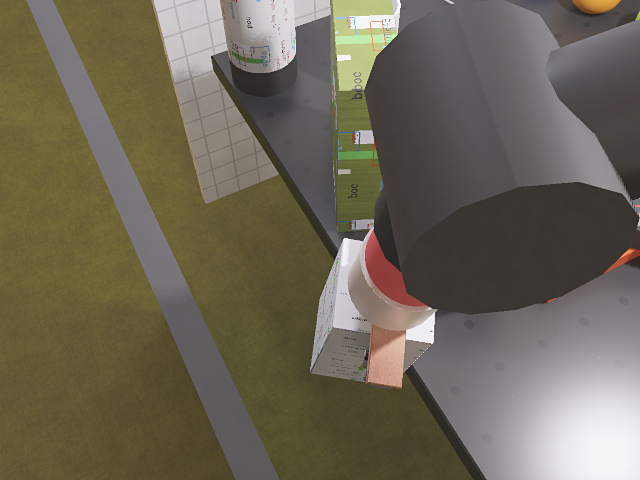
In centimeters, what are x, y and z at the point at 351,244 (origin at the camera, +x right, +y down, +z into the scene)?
(2.3, 0.3, 47.7)

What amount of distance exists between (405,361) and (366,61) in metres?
0.267

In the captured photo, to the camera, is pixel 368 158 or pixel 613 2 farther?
pixel 613 2

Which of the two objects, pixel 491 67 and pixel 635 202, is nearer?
pixel 491 67

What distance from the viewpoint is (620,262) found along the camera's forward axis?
0.706 m

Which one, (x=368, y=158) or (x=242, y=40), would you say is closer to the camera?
(x=368, y=158)

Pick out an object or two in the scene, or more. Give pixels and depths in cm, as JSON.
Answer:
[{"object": "box", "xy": [355, 138], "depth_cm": 62.0}]

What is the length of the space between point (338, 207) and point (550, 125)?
47.2 cm

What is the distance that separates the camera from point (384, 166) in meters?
0.280

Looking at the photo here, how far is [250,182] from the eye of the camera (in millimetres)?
1566

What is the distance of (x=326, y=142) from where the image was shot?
0.821m

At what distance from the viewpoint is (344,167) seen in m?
0.653

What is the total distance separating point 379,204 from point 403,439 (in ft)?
3.218

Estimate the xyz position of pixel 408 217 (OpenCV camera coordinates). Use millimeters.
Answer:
(33, -8, 251)

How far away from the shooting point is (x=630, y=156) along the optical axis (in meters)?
0.250

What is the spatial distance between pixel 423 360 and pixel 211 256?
0.883m

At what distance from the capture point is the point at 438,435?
1.233 m

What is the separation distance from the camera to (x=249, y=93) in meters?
0.868
